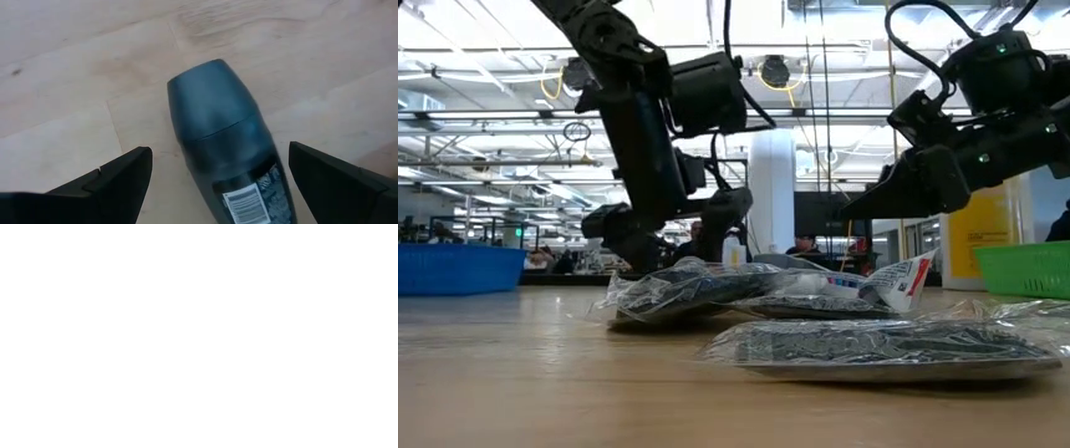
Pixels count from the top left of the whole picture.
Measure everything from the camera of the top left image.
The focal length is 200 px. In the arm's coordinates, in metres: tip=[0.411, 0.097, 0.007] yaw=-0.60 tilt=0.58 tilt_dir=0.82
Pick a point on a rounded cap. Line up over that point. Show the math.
Rounded cap: pixel (211, 99)
Where the gripper would land: (219, 149)
Error right in the image ~ -0.009 m
Error up in the image ~ 0.018 m
Image right, in the arm's axes = (cos(yaw), sin(yaw)) = (cos(-0.60), sin(-0.60)) = (0.825, -0.565)
Image up, in the arm's axes = (-sin(yaw), cos(yaw)) = (0.565, 0.825)
Move = error right * image right + error up * image up = -0.009 * (0.825, -0.565) + 0.018 * (0.565, 0.825) = (0.003, 0.020) m
New position = tip + move = (0.411, 0.097) + (0.003, 0.020) = (0.414, 0.117) m
Length of the move = sqrt(0.003**2 + 0.020**2) = 0.02022 m
Lined up before the move (within 0.02 m)? 0.02022 >= 0.02, so no
